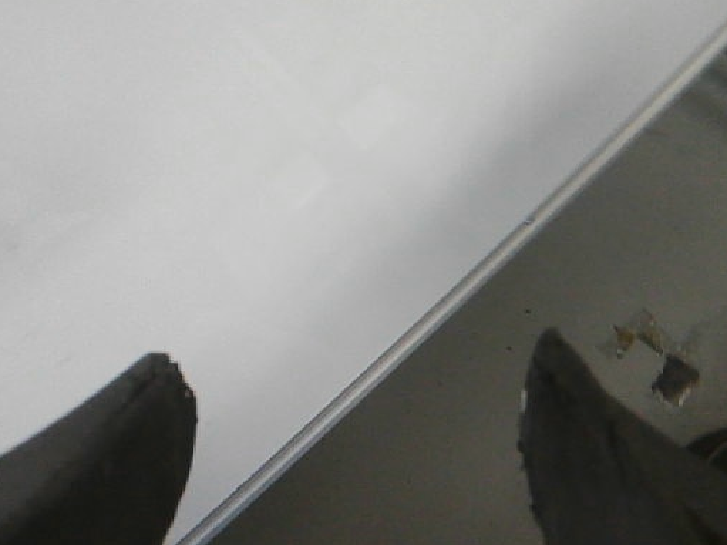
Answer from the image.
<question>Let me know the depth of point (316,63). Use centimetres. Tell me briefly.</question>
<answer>35.1 cm or so.</answer>
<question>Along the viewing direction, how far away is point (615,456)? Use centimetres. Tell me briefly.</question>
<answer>About 8.8 cm.</answer>
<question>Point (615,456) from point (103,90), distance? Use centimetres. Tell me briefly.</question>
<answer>About 28.1 cm apart.</answer>
